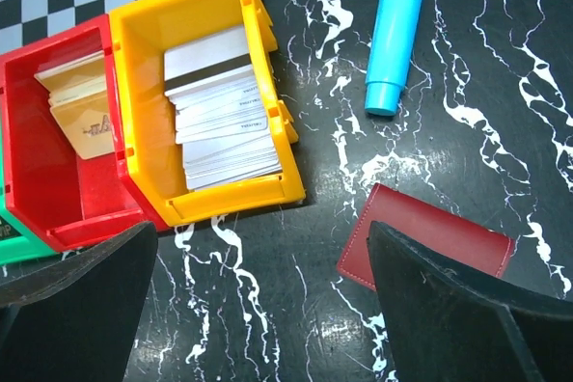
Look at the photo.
Q: gripper to the yellow bin at column 236, row 200: go left or go right? Answer in a sentence.
A: From the hand's current position, the yellow bin at column 236, row 200 is to the left.
Q: what's the forward distance to the yellow bin at column 236, row 200 from the fingertips along the gripper's axis
Answer in a sentence.
A: The axial distance from the jaws to the yellow bin at column 236, row 200 is 10.3 cm.
